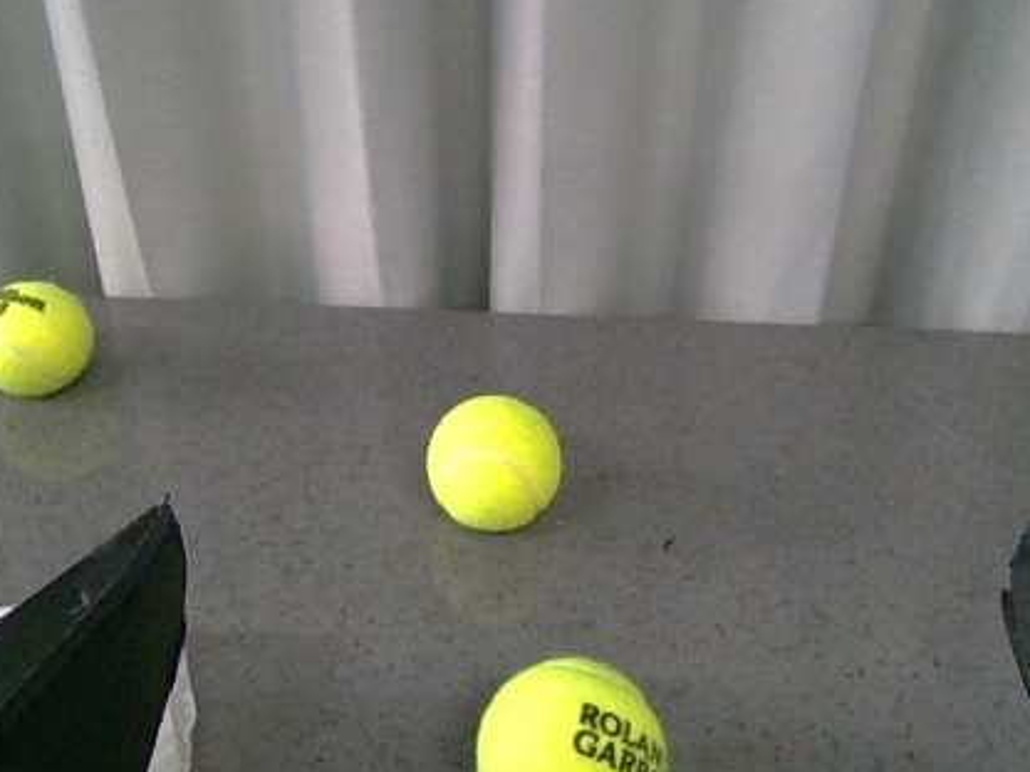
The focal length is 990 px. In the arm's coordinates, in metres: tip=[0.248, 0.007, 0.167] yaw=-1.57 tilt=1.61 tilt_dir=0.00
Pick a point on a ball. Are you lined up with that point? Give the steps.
Ball: pixel (573, 750)
Where the gripper would land, going straight down: below the picture
Gap right in the picture ≈ 0.011 m
Gap up in the picture ≈ 0.142 m
Picture right, in the arm's axes = (cos(yaw), sin(yaw)) = (cos(-1.57), sin(-1.57)) = (0.001, -1.000)
Picture up, in the arm's axes = (-sin(yaw), cos(yaw)) = (1.000, 0.001)
Move = gap right * picture right + gap up * picture up = 0.011 * (0.001, -1.000) + 0.142 * (1.000, 0.001) = (0.142, -0.011) m
New position = tip + move = (0.248, 0.007) + (0.142, -0.011) = (0.390, -0.004) m
Length of the move = sqrt(0.142^2 + (-0.011)^2) = 0.142 m
Lined up (within 0.02 m)? 0.142 >= 0.02, so no
